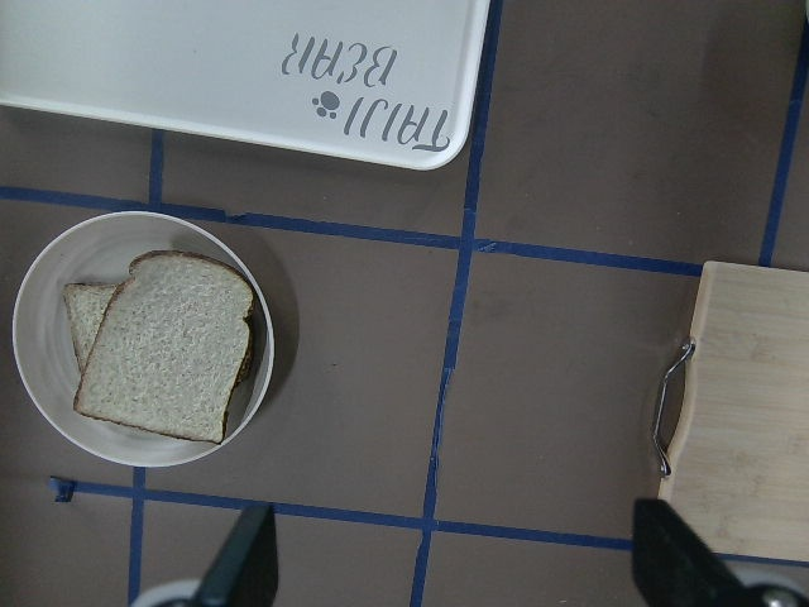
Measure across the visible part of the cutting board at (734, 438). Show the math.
Real size ≈ 23.7 cm
Opposite edges: (734, 264), (734, 553)
Apparent size = 553 − 264 = 289 px
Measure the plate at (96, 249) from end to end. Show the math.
Real size ≈ 19.5 cm
Opposite edges: (13, 338), (272, 338)
Apparent size = 272 − 13 = 259 px
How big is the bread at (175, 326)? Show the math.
Real size ≈ 13.1 cm
Opposite edges: (145, 429), (196, 255)
Apparent size = √((196 − 145)² + (429 − 255)²) = 181 px
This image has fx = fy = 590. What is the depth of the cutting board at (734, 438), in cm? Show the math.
Distance = focal length × real size / apparent size = 590 × 23.7 / 289 = 48.4 cm
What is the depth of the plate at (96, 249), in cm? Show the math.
Distance = focal length × real size / apparent size = 590 × 19.5 / 259 = 44.4 cm
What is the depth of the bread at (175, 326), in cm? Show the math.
Distance = focal length × real size / apparent size = 590 × 13.1 / 181 = 42.7 cm
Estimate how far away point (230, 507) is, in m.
0.491
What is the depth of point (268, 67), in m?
0.437
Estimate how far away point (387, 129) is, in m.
0.444
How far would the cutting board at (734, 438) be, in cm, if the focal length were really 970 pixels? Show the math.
Distance = focal length × real size / apparent size = 970 × 23.7 / 289 = 79.5 cm
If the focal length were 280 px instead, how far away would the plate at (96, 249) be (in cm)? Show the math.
Distance = focal length × real size / apparent size = 280 × 19.5 / 259 = 21.1 cm
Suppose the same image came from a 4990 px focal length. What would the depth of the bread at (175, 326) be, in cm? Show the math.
Distance = focal length × real size / apparent size = 4990 × 13.1 / 181 = 361.2 cm
